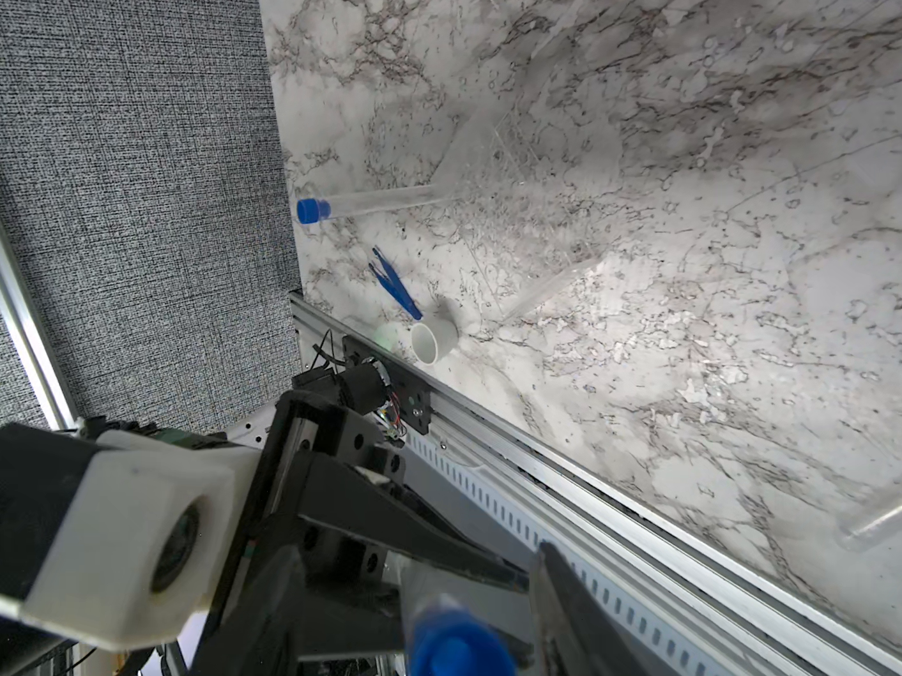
Which way, right or left, should a helper shove the blue cap at (313, 210), as seen by the camera, so the gap between it and the gripper shrinks? Answer: right
Scanning the photo from its right edge to its left, does the centre come after or before the blue cap at (313, 210)? Answer: before
